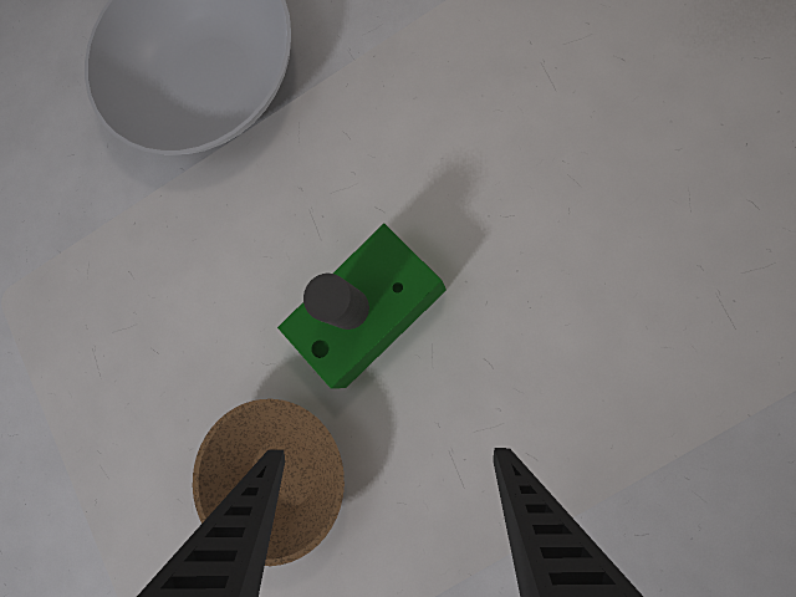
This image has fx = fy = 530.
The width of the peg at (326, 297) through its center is 28 mm.
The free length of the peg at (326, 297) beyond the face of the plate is 48 mm.
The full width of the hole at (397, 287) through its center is 7 mm.
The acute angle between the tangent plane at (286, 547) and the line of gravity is 37 deg.
